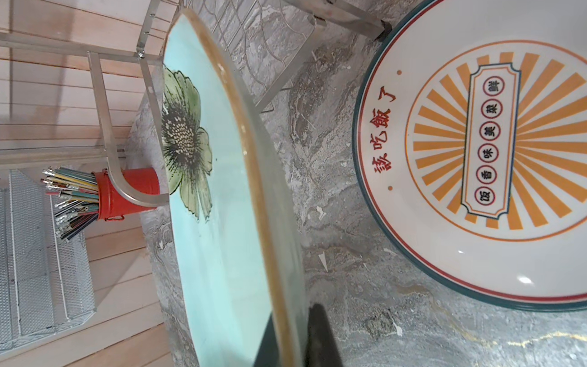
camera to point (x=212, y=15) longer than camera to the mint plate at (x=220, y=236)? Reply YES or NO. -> YES.
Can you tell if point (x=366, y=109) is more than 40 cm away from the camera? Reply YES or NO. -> NO.
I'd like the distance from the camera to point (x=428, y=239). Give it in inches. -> 9.6 in.
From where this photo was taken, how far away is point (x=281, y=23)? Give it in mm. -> 344 mm.
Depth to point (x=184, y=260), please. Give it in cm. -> 22.0 cm.
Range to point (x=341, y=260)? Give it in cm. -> 32.4 cm.
